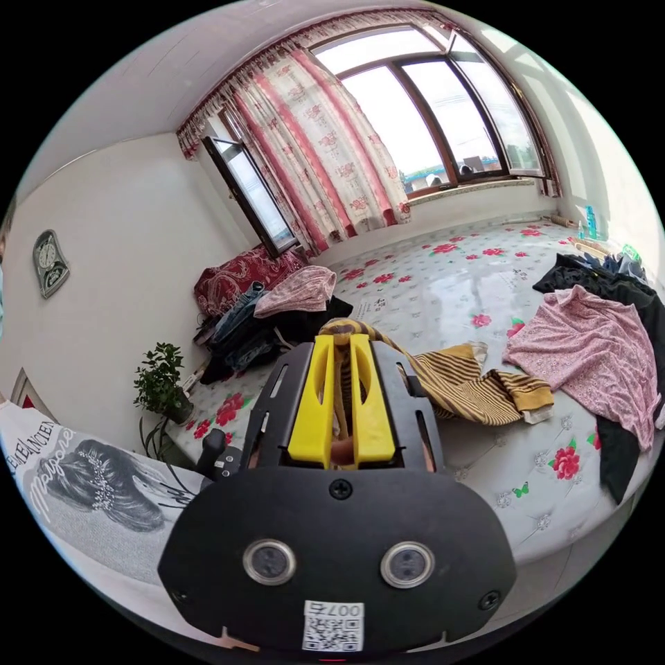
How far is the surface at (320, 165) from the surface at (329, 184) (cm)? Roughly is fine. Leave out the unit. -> 24
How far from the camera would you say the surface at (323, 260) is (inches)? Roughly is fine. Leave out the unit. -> 94
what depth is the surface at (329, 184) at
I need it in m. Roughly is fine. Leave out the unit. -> 1.72
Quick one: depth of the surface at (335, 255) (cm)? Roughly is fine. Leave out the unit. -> 232
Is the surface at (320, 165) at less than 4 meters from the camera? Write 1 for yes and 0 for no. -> 1
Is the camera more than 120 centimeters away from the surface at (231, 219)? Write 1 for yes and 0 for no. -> 1
